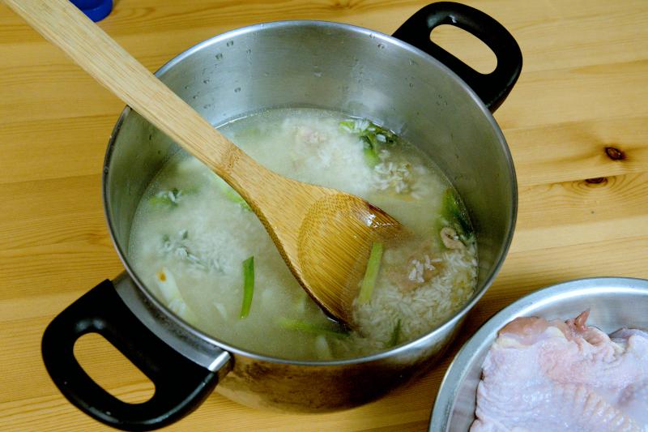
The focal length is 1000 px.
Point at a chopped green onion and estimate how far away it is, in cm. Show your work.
Pixel: (311, 327)
Opposite edges: (277, 322), (348, 334)
Size in the image = √((348 - 277)² + (334 - 322)²) = 72 px
Physical size ≈ 4.6 cm
Depth = focal length × physical size / size in the image = 1000 × 4.6 / 72 = 63.9 cm
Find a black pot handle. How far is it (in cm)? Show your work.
Pixel: (137, 348)
Opposite edges: (53, 321), (193, 408)
Size in the image = √((193 - 53)² + (408 - 321)²) = 165 px
Physical size ≈ 8.6 cm
Depth = focal length × physical size / size in the image = 1000 × 8.6 / 165 = 52.1 cm
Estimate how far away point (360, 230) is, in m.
0.67
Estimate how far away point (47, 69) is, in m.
0.77
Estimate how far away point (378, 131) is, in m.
0.75
